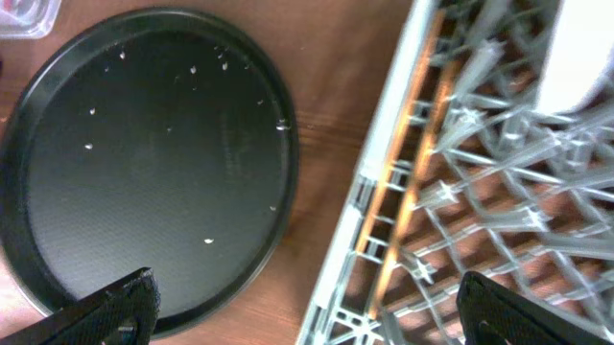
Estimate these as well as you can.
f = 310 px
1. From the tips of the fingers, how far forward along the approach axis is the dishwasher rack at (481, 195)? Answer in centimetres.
17.9 centimetres
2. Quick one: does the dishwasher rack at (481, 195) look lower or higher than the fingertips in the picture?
higher
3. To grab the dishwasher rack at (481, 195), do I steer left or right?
right
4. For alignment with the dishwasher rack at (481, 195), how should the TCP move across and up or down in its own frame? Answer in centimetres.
right: 16.1 centimetres and down: 6.7 centimetres
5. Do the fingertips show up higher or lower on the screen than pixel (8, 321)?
higher
